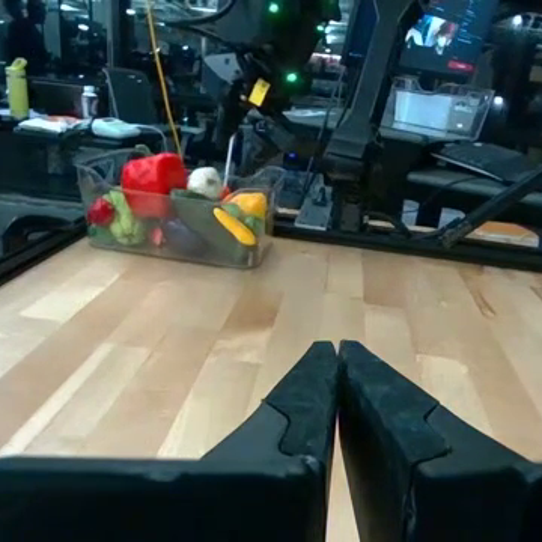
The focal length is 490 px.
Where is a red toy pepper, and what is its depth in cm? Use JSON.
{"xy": [154, 173], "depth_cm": 60.2}
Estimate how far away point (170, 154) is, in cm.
62.1
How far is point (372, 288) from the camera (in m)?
0.608
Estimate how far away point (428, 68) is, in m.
1.277
